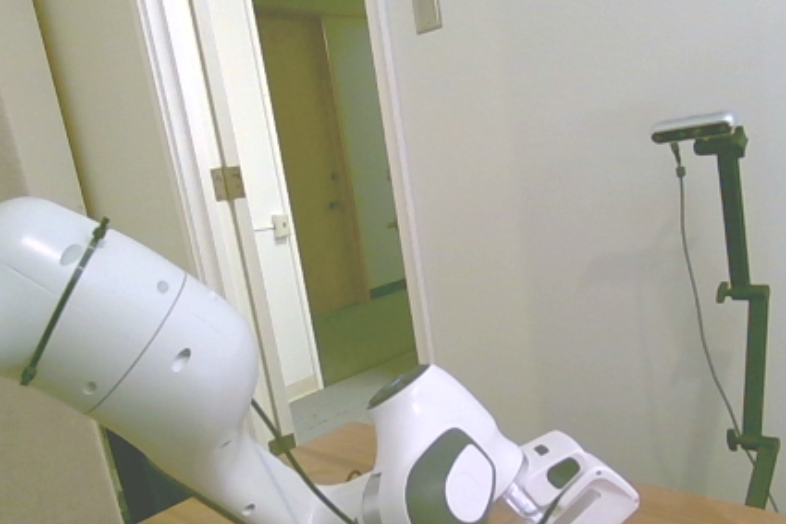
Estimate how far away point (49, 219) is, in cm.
42.2
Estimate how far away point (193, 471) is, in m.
0.51
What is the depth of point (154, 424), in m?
0.45
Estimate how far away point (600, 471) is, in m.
0.68
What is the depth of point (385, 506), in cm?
55.7
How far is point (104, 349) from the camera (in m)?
0.42
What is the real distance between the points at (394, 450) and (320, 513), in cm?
9.0
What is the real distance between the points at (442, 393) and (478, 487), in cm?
8.7
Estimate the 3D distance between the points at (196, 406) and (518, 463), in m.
0.30
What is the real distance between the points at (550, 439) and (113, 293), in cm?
41.9
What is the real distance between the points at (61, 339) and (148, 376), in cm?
5.0
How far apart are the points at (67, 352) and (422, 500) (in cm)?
25.9
